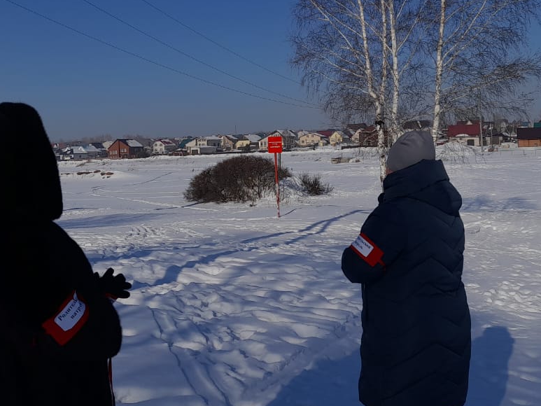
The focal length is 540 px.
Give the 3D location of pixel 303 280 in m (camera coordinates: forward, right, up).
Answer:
(7.22, 0.43, -1.00)

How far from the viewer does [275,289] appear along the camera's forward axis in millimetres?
6739

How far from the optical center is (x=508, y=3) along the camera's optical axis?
36.5 feet

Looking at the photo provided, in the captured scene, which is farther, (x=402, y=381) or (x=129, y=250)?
(x=129, y=250)

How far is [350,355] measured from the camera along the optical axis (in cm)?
465

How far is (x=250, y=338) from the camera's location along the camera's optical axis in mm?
4911

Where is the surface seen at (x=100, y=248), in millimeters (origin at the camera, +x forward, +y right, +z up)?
(9987, -3136, -823)

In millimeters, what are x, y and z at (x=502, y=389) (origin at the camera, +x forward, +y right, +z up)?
(4066, 1663, -1329)

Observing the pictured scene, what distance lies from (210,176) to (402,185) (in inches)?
787

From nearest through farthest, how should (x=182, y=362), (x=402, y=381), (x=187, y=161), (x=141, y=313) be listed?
(x=402, y=381) → (x=182, y=362) → (x=141, y=313) → (x=187, y=161)

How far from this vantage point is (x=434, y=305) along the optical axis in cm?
240

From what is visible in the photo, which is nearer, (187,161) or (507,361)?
(507,361)

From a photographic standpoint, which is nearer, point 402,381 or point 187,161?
point 402,381

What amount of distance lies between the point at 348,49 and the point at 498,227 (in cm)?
524

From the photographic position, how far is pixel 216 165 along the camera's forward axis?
22.8 metres

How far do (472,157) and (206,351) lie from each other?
167ft

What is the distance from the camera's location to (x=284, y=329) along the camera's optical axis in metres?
5.20

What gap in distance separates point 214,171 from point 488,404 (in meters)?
19.0

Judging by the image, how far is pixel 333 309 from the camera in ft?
19.6

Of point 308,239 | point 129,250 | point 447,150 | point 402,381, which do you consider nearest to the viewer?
point 402,381

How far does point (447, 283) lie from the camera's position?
2417 millimetres

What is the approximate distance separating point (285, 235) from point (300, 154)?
6382 cm

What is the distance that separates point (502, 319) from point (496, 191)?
19.4m
